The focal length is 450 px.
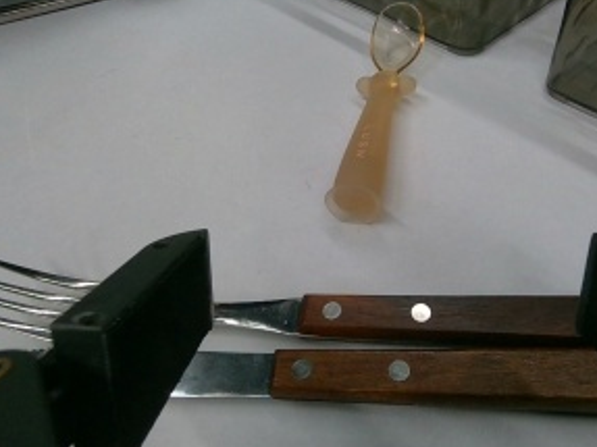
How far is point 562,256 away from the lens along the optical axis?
0.142 m

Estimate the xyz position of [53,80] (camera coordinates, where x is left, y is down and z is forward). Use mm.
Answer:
(137, -81, 270)

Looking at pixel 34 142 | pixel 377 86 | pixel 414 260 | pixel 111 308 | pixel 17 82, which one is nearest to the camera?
pixel 111 308

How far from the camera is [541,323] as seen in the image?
0.399 ft

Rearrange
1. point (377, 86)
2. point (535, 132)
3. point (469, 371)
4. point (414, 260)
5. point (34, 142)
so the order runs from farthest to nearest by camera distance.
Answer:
point (34, 142) > point (377, 86) > point (535, 132) > point (414, 260) > point (469, 371)

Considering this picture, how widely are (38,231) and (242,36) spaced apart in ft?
0.495

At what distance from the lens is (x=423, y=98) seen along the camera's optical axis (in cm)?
20.4

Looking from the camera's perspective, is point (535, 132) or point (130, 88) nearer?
point (535, 132)

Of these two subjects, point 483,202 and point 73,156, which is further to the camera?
point 73,156

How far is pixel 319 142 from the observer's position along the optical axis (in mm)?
197

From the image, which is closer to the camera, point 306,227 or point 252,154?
point 306,227

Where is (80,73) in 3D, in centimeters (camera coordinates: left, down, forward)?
(12.3, -8.5, 27.0)

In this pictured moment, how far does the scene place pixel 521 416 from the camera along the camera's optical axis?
116 mm

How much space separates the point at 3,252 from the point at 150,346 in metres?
0.151

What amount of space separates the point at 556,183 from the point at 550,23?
0.381 feet

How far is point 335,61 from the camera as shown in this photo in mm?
234

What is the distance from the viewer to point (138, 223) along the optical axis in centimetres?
18.7

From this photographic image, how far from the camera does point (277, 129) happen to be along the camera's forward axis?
207 mm

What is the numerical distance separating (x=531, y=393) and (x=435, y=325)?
3.0cm

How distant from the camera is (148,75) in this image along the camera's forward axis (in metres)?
0.256

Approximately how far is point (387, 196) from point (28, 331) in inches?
5.30

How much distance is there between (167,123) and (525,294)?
17.5 cm

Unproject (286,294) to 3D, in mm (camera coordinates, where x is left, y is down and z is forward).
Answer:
(4, 24, 154)
